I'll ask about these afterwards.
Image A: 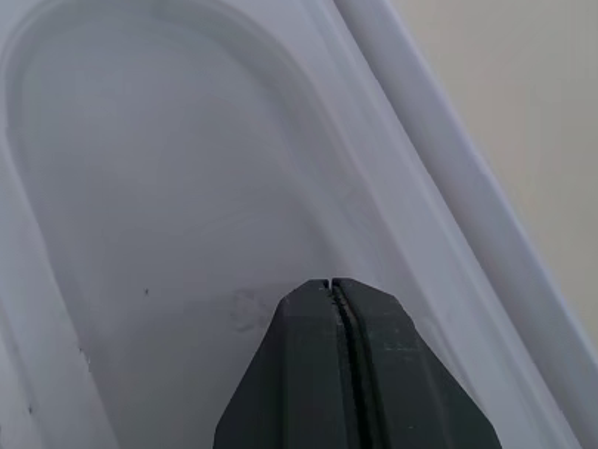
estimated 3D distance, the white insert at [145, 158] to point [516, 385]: 0.080 metres
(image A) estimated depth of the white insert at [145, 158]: 0.106 metres
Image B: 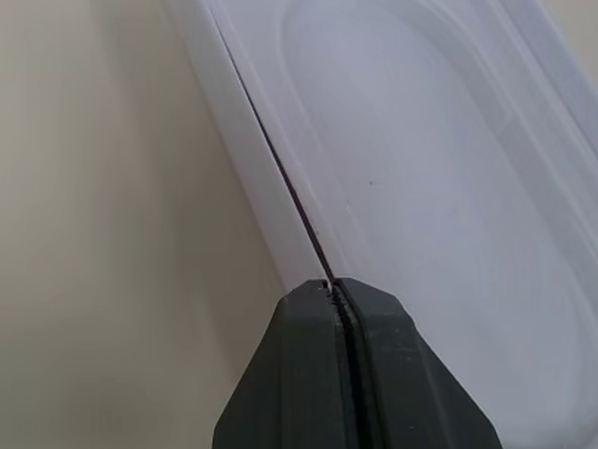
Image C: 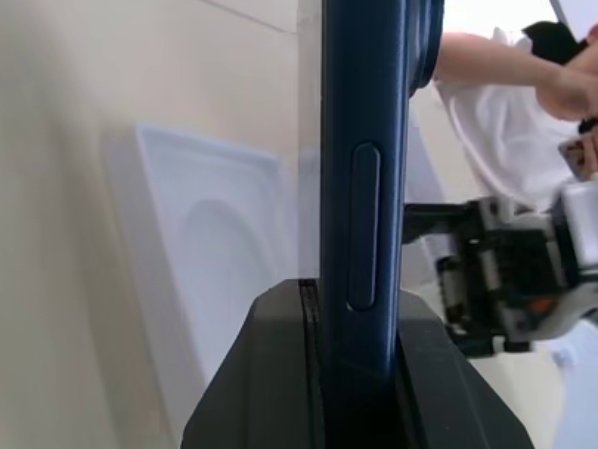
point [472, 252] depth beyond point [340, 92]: 0.226 metres
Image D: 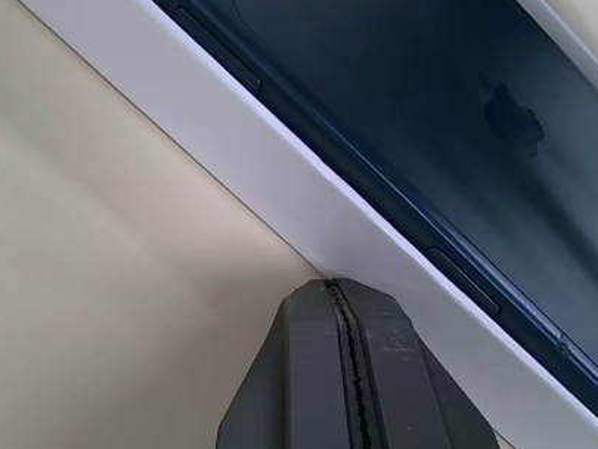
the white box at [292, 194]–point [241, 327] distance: 0.024 metres
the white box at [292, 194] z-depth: 0.092 metres
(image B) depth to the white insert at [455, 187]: 0.140 metres
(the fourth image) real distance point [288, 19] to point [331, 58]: 0.009 metres
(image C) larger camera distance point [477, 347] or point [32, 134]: point [477, 347]
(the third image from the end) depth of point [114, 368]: 0.113 metres
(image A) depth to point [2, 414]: 0.076 metres
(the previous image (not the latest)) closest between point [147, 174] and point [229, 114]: point [147, 174]
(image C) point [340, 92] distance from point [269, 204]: 0.241 metres
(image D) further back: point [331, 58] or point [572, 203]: point [572, 203]
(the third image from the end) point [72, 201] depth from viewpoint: 0.125 metres
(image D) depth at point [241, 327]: 0.095 metres
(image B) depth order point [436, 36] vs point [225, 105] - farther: point [436, 36]
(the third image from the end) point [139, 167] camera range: 0.134 metres
